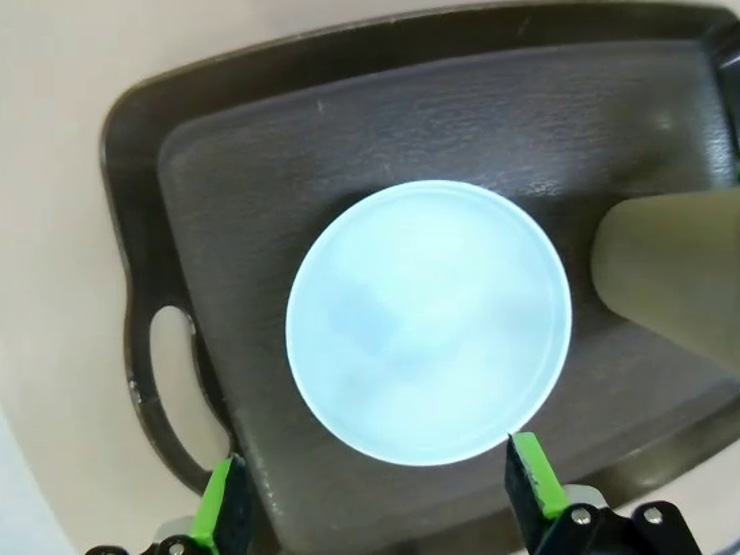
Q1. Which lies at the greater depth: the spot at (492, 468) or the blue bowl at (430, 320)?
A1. The spot at (492, 468).

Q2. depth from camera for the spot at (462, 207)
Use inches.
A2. I'd say 8.4 in.

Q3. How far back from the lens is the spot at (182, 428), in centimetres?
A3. Its depth is about 22.2 cm.

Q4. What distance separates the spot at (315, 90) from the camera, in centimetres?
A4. Approximately 20.6 cm.

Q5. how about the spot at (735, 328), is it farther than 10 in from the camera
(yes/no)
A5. no

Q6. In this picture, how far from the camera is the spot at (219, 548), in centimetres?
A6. Its depth is about 8.8 cm.

